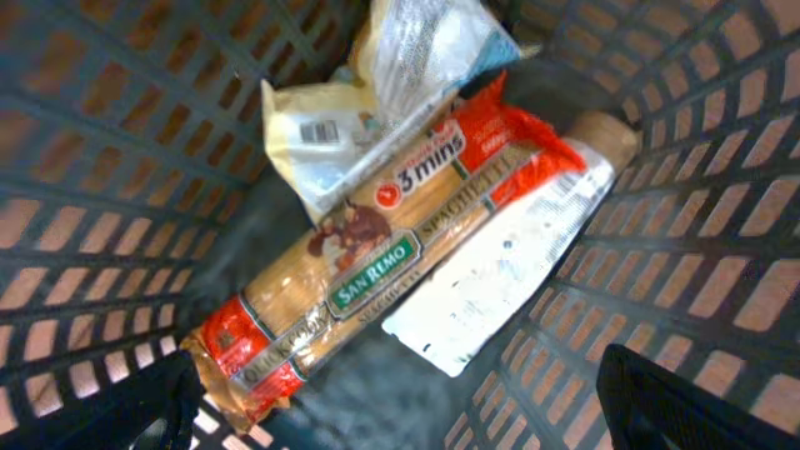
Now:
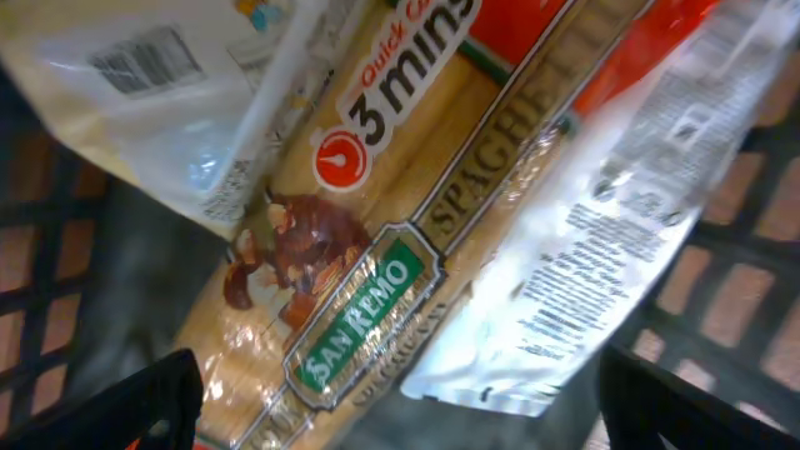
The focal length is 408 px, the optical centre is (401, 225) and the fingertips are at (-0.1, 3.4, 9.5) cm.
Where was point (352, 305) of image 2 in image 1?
[372, 265]
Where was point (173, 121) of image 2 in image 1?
[319, 158]
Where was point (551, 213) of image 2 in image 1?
[480, 246]
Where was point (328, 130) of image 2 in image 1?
[386, 180]
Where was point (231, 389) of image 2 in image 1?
[292, 299]
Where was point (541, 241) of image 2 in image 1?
[473, 261]
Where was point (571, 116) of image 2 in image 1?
[491, 200]
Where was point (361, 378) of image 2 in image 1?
[366, 305]
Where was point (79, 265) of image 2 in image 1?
[226, 217]
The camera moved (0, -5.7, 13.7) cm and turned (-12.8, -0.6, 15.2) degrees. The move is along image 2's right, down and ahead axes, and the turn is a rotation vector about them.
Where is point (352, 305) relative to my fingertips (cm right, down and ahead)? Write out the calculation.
Match in image 1: (372, 265)
Lens distortion: small
Corrected for the turn = (372, 265) rotated by (12.8, 0.6, -15.2) degrees = (376, 180)
Parallax in y = 180 - 305 = -125 px
Pixels from centre = 180 - 225 = -45 px
Depth = (focal length * move down - pixels from centre * move ahead) / parallax = (408 * (-5.7) - (-45) * 13.7) / (-125) = (-2325.6 - (-616.5)) / (-125) = -1709.1 / (-125) = 13.7 cm
Right of the camera = (x - centre x) * depth / focal length = (352 - 401) * 13.7 / 408 = -1.6 cm
Down from the camera = (y - centre y) * depth / focal length = (305 - 225) * 13.7 / 408 = 2.7 cm
From the fingertips = (right, down, depth) - fingertips = (-1.6, 2.7, 13.7) - (-0.1, 3.4, 9.5) = (-1.5, -0.7, 4.2) cm
Between the fingers? no
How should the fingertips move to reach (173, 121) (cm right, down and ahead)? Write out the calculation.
Match in image 1: (319, 158)
Lens distortion: small
Corrected for the turn = (319, 158) rotated by (12.8, 0.6, -15.2) degrees = (291, 86)
Parallax in x = 291 - 173 = 118 px
Pixels from centre = 291 - 401 = -110 px
Depth = (focal length * move right - pixels from centre * move ahead) / parallax = (408 * 0 - (-110) * 13.7) / 118 = (0 - (-1507)) / 118 = 1507 / 118 = 12.8 cm
Right of the camera: about -7.3 cm
Down from the camera: about -3.3 cm
From the fingertips = (right, down, depth) - fingertips = (-7.3, -3.3, 12.8) - (-0.1, 3.4, 9.5) = (-7.2, -6.7, 3.3) cm
Between the fingers? no
